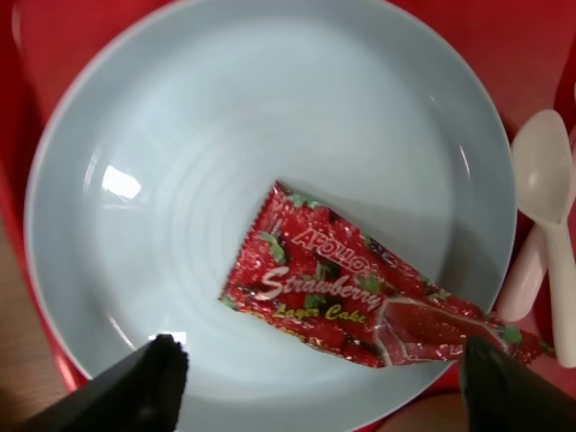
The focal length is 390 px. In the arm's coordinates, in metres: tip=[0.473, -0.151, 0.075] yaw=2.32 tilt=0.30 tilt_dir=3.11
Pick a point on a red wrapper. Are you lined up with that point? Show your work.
Red wrapper: at (325, 288)
Where the gripper would land: (285, 257)
Gap right in the picture ~ 0.016 m
Gap up in the picture ~ -0.014 m
Picture right, in the arm's axes = (cos(yaw), sin(yaw)) = (cos(2.32), sin(2.32)) = (-0.681, 0.732)
Picture up, in the arm's axes = (-sin(yaw), cos(yaw)) = (-0.732, -0.681)
Move = gap right * picture right + gap up * picture up = 0.016 * (-0.681, 0.732) + (-0.014) * (-0.732, -0.681) = (-0.001, 0.021) m
New position = tip + move = (0.473, -0.151) + (-0.001, 0.021) = (0.472, -0.130) m
Length of the move = sqrt((-0.001)**2 + 0.021**2) = 0.021 m
Lined up (within 0.02 m)? 0.021 >= 0.02, so no
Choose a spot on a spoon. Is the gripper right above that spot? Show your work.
Spoon: at (544, 168)
Where the gripper would land: (285, 257)
Gap right in the picture ~ 0.114 m
Gap up in the picture ~ 0.036 m
Picture right, in the arm's axes = (cos(yaw), sin(yaw)) = (cos(2.32), sin(2.32)) = (-0.681, 0.732)
Picture up, in the arm's axes = (-sin(yaw), cos(yaw)) = (-0.732, -0.681)
Move = gap right * picture right + gap up * picture up = 0.114 * (-0.681, 0.732) + 0.036 * (-0.732, -0.681) = (-0.104, 0.059) m
New position = tip + move = (0.473, -0.151) + (-0.104, 0.059) = (0.369, -0.092) m
Length of the move = sqrt((-0.104)**2 + 0.059**2) = 0.120 m
Lined up (within 0.02 m)? 0.120 >= 0.02, so no
